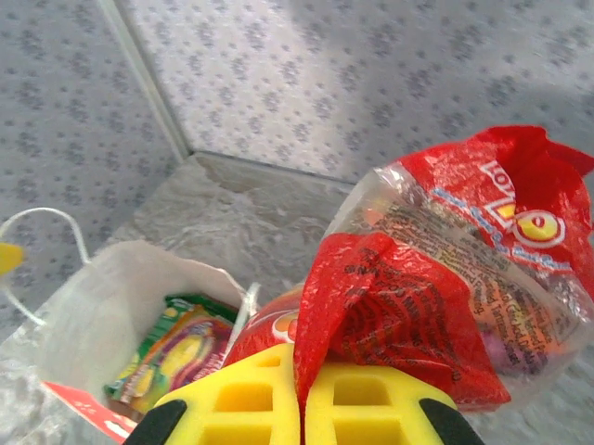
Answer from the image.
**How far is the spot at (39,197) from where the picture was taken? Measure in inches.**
27.6 in.

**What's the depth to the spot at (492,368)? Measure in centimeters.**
9.0 cm.

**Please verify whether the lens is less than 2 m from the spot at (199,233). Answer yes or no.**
Yes.

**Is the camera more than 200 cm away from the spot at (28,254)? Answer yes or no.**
No.

